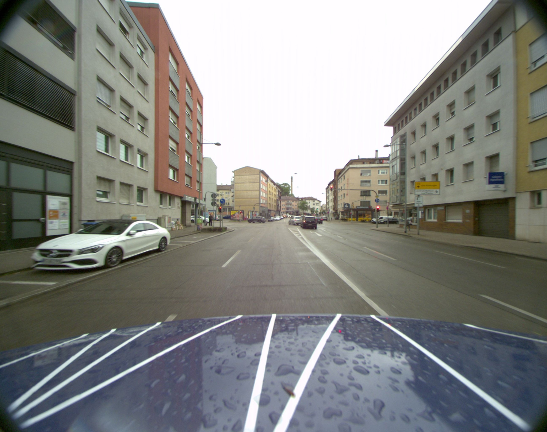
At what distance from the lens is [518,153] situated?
469 inches

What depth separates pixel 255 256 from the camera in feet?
26.5

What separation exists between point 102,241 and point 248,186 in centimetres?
6597

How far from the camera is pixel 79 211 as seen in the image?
9.58 metres

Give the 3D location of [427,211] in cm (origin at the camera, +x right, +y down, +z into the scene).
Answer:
(1650, -71, 2079)

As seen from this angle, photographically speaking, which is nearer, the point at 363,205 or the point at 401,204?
the point at 401,204

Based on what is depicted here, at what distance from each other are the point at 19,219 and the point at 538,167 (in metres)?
25.8

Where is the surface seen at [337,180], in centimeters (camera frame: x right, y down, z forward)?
(2287, -1368, 7001)

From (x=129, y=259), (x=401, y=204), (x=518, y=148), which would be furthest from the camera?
(x=401, y=204)

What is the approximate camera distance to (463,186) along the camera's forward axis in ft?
51.6

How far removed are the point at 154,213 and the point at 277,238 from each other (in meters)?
10.6

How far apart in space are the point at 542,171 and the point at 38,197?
81.8 feet

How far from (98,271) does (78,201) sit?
677 centimetres

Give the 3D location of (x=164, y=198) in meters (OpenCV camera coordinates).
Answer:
(-10.59, -1.88, 18.50)

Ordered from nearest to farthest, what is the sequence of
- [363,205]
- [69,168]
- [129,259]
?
[129,259]
[69,168]
[363,205]

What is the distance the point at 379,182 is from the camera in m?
52.2

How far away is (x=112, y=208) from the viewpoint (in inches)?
458

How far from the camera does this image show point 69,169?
9.22m

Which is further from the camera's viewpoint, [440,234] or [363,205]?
[363,205]

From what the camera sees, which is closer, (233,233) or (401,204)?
(233,233)

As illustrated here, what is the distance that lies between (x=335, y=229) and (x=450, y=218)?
421 inches

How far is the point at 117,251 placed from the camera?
6.05 metres

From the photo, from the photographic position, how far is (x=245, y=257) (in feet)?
25.6
